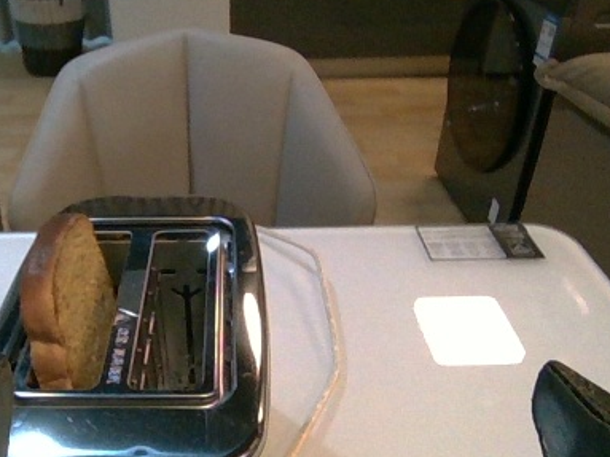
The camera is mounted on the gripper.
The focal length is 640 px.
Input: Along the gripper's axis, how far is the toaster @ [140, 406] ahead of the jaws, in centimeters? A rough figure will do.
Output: Roughly 14 cm ahead of the tips.
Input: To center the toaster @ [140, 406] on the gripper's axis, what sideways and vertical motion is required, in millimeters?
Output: It's 45 mm to the left and 144 mm down.
